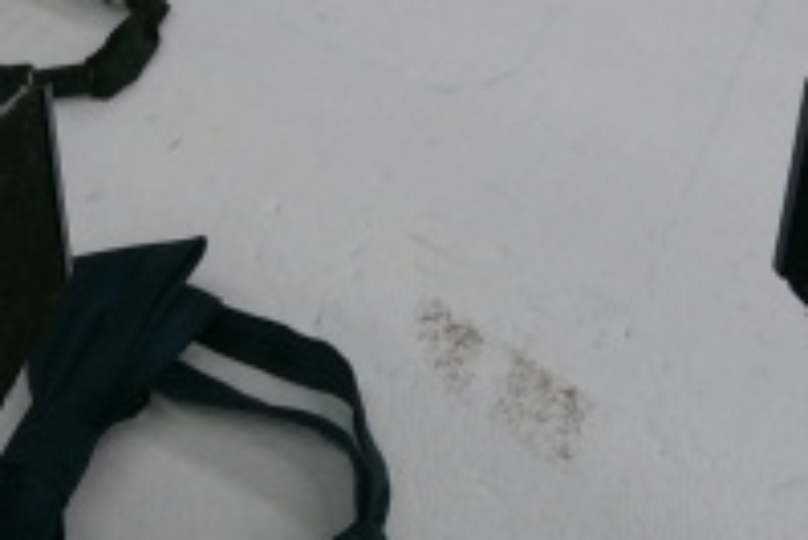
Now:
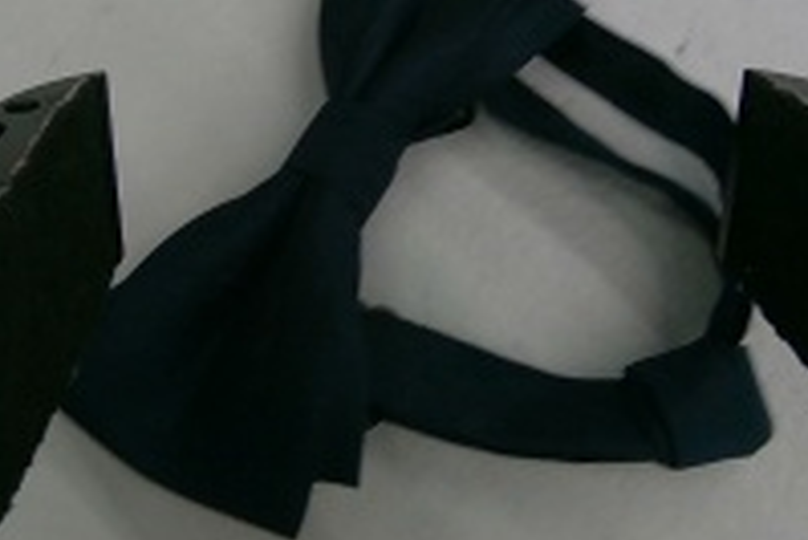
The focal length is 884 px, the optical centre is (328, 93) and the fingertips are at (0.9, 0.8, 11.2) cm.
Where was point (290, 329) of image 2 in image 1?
out of view
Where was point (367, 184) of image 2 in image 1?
[65, 468]
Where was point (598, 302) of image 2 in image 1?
[274, 528]
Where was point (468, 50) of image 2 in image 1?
[133, 346]
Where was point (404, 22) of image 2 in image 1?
[93, 341]
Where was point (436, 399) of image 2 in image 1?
out of view
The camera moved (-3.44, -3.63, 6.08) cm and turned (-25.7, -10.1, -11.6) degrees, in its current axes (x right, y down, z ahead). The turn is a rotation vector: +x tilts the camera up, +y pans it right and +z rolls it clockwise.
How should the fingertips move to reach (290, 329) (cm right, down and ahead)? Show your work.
Same point in image 1: out of view, so can't triangulate
Depth by eye ≈ 14.2 cm
Right of the camera = (x − centre x) × depth ÷ focal length = (290 − 328) × 14.2 ÷ 884 = -0.6 cm
Down from the camera = (y − centre y) × depth ÷ focal length = (329 − 93) × 14.2 ÷ 884 = 3.8 cm
From the fingertips = (right, down, depth) − fingertips = (-0.6, 3.8, 14.2) − (0.9, 0.8, 11.2) = (-1.5, 3.0, 3.0) cm
Between the fingers? no
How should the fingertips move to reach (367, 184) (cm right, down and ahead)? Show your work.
Same point in image 1: (65, 468)
Lens distortion: small
With the camera's turn undone = (65, 468) rotated by (25.7, 10.1, 11.6) degrees = (217, 9)
Disparity in y = 9 − 184 = -175 px
Pixels from centre = 9 − 93 = -84 px
Depth = (focal length × move down − pixels from centre × move ahead) ÷ disparity = (884 × (-3.63) − (-84) × 6.08) ÷ (-175) = (-3208.92 − (-510.72)) ÷ (-175) = -2698.2 ÷ (-175) = 15.4 cm
Right of the camera = (x − centre x) × depth ÷ focal length = (367 − 328) × 15.4 ÷ 884 = 0.7 cm
Down from the camera = (y − centre y) × depth ÷ focal length = (184 − 93) × 15.4 ÷ 884 = 1.6 cm
From the fingertips = (right, down, depth) − fingertips = (0.7, 1.6, 15.4) − (0.9, 0.8, 11.2) = (-0.2, 0.8, 4.2) cm
Between the fingers? no
